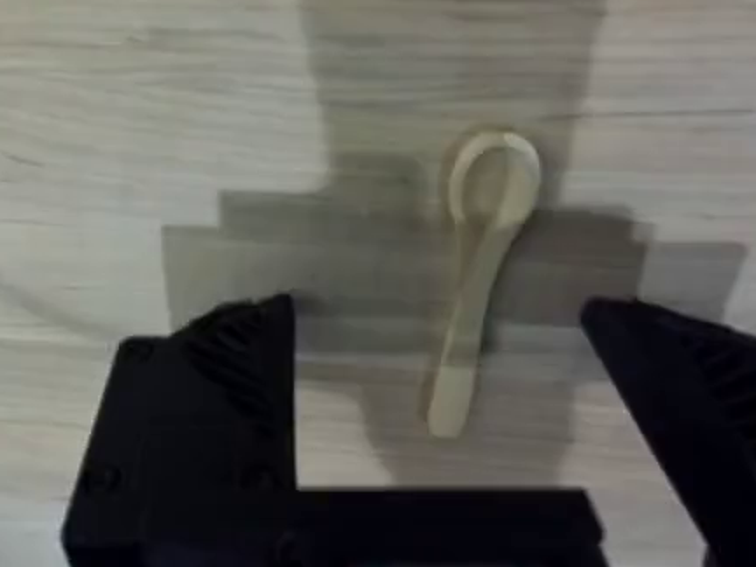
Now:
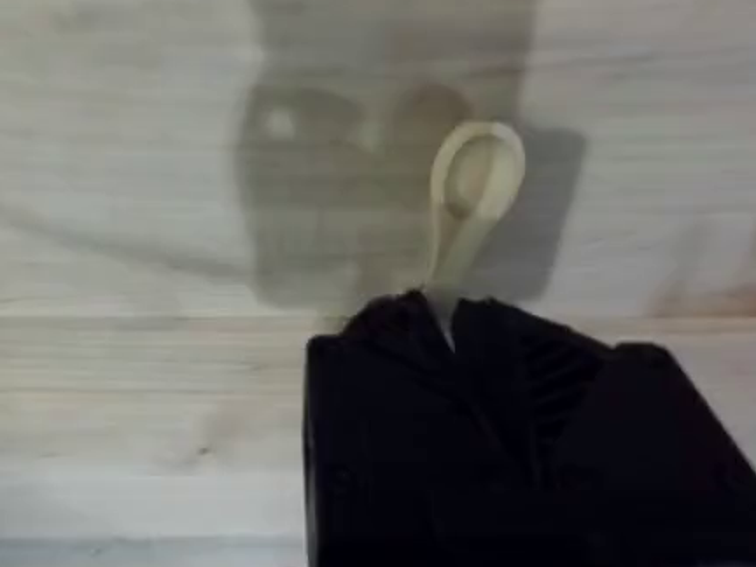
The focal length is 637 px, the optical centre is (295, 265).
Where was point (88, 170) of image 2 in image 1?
[138, 192]
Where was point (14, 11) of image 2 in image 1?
[85, 29]
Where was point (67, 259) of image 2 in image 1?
[106, 284]
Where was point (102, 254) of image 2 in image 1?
[142, 280]
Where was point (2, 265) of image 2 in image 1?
[40, 285]
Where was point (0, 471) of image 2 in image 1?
[9, 511]
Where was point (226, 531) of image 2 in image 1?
out of view
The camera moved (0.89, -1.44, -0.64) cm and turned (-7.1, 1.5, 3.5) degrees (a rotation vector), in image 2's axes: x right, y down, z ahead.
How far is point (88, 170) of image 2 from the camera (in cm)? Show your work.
Same point in image 1: (138, 192)
Lens distortion: small
With the camera's turn undone = (138, 192) rotated by (7.1, -1.5, -3.5) degrees = (110, 120)
Parallax in y = 120 − 170 = -50 px
Pixels from centre = 120 − 265 = -145 px
Depth = (focal length × move down − pixels from centre × move ahead) ÷ parallax = (637 × (-1.44) − (-145) × (-0.64)) ÷ (-50) = (-917.28 − 92.8) ÷ (-50) = -1010.08 ÷ (-50) = 20.2 cm
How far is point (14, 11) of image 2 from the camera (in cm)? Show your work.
Same point in image 1: (85, 29)
Lens distortion: small
With the camera's turn undone = (85, 29) rotated by (7.1, -1.5, -3.5) degrees = (37, -53)
Parallax in y = -53 − 11 = -64 px
Pixels from centre = -53 − 265 = -318 px
Depth = (focal length × move down − pixels from centre × move ahead) ÷ parallax = (637 × (-1.44) − (-318) × (-0.64)) ÷ (-64) = (-917.28 − 203.52) ÷ (-64) = -1120.8 ÷ (-64) = 17.5 cm
